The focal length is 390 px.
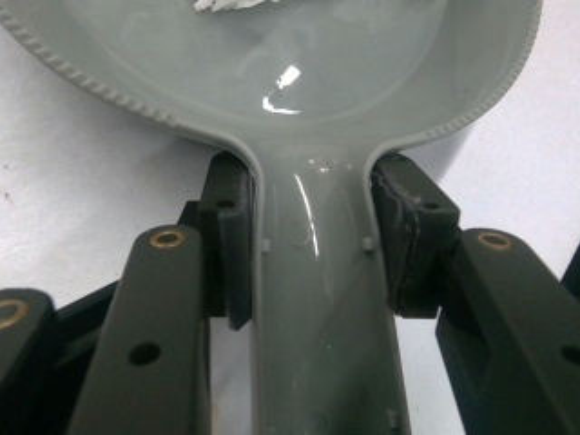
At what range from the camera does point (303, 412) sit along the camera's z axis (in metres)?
0.078

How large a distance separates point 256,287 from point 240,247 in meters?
0.012

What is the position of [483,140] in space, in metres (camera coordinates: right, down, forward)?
(0.074, -0.029, 0.151)

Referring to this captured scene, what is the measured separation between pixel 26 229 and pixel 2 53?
55mm

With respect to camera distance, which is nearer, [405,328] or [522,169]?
[405,328]

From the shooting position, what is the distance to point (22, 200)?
10.8 cm

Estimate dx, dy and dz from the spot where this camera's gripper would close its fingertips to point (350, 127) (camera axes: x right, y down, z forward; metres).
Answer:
(0.016, -0.023, 0.013)

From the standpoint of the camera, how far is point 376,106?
0.133m

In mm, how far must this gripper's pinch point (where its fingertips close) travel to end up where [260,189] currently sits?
18

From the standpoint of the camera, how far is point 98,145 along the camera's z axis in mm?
116

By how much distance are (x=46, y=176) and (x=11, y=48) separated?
42 millimetres

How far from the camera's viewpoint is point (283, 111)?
0.126 metres

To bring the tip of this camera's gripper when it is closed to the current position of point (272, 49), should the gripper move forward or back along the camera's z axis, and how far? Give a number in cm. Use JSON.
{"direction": "forward", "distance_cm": 2.2}

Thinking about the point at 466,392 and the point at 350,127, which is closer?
the point at 466,392

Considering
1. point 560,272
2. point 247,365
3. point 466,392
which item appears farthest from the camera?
point 560,272

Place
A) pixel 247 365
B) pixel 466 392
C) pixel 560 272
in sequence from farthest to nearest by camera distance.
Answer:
pixel 560 272 > pixel 247 365 > pixel 466 392

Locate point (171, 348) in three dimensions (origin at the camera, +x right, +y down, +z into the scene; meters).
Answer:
(-0.016, 0.018, 0.052)

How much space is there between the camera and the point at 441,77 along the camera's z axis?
13.2 cm

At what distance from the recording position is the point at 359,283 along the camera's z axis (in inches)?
3.48

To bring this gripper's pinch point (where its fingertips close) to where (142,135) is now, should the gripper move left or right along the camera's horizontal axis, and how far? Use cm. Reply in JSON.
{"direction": "left", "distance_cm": 4.8}

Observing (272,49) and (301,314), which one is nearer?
(301,314)

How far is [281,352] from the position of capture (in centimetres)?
8.3

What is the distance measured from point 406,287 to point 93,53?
0.332 feet

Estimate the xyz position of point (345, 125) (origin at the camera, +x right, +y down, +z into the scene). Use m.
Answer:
(0.017, -0.028, 0.123)

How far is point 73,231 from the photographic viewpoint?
0.109m

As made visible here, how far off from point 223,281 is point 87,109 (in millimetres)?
75

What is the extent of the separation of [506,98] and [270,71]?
9.8 centimetres
